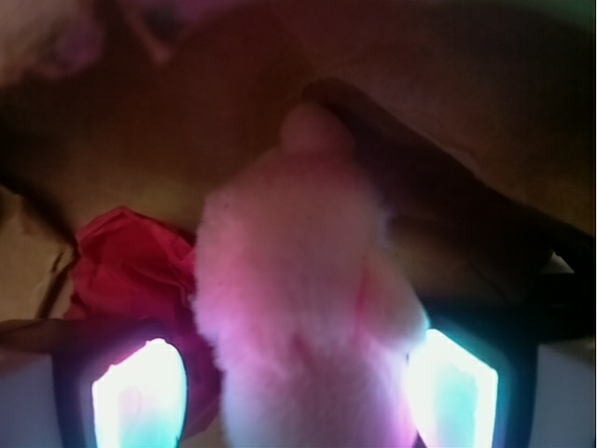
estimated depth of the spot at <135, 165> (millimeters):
87
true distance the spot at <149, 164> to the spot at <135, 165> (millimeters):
4
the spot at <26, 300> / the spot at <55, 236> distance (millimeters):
23
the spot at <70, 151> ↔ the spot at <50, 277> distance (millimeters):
40
